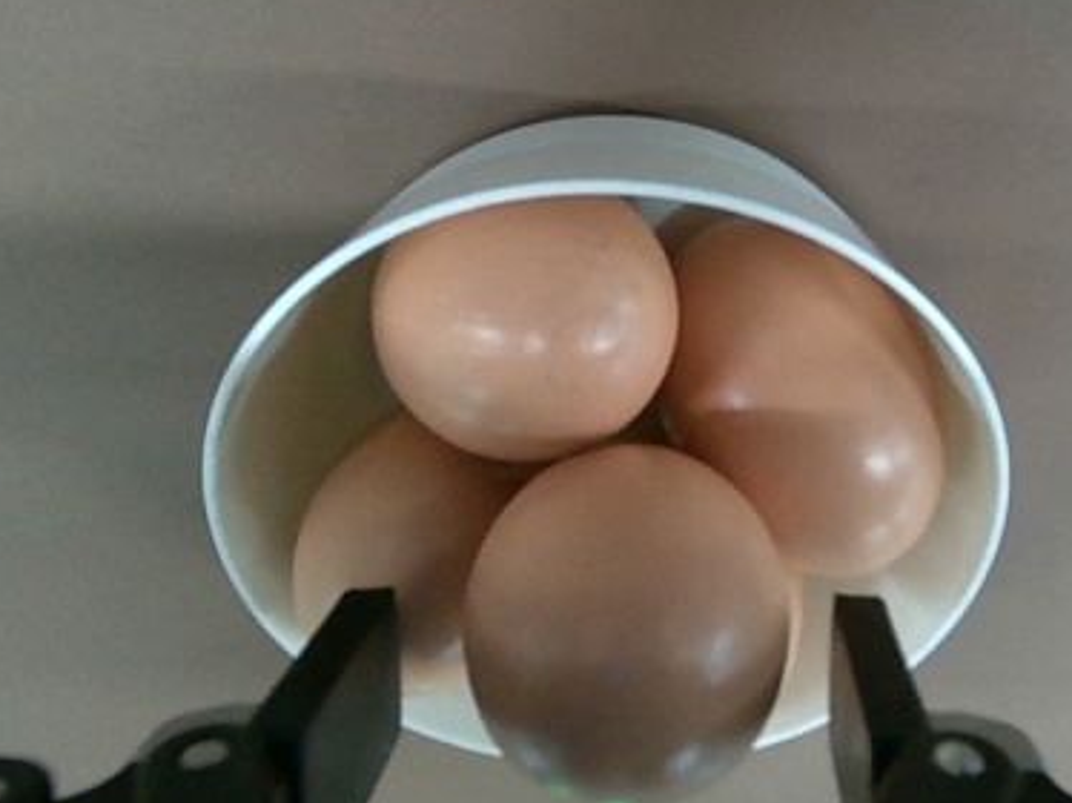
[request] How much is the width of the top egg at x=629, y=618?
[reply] 4.1 cm.
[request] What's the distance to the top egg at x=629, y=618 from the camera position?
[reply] 12.9 cm.
